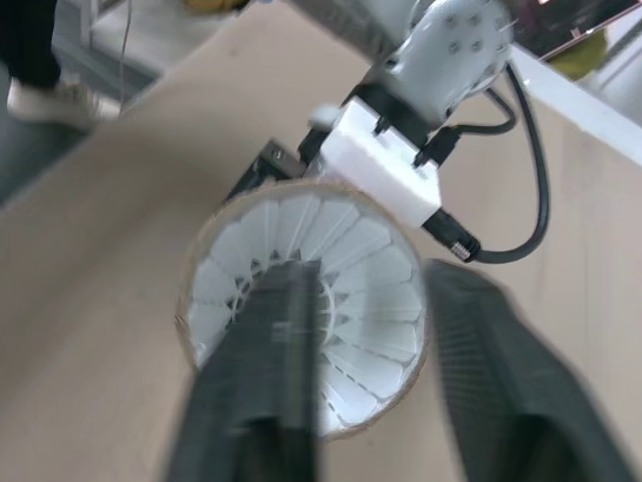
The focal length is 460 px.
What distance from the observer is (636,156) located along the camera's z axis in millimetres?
561

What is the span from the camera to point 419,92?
0.199m

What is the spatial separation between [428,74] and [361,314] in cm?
12.7

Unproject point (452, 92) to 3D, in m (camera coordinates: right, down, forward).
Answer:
(0.058, -0.066, 0.200)

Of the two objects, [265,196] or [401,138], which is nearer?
[265,196]

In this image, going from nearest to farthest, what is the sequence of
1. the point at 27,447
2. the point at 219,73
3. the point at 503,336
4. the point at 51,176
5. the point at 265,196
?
the point at 503,336 < the point at 265,196 < the point at 27,447 < the point at 51,176 < the point at 219,73

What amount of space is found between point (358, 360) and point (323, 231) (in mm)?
33

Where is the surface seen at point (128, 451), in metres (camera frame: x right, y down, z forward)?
(-0.082, 0.090, 0.196)

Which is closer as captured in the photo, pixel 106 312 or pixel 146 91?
pixel 106 312

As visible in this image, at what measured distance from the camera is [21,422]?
187 millimetres

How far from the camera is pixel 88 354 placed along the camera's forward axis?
8.24 inches

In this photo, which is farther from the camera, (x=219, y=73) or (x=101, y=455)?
(x=219, y=73)

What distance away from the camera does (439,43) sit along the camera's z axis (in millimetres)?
192

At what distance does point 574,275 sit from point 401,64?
27.3 cm

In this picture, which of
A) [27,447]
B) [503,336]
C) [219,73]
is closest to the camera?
[503,336]

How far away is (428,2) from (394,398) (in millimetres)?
163

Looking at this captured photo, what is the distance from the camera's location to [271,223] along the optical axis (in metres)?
0.113

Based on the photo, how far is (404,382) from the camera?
109 millimetres

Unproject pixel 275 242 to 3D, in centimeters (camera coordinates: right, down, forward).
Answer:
(-1.1, 0.0, 11.4)

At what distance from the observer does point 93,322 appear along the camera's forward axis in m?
0.217

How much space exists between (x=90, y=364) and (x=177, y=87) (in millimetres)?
192

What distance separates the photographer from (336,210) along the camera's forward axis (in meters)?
0.114
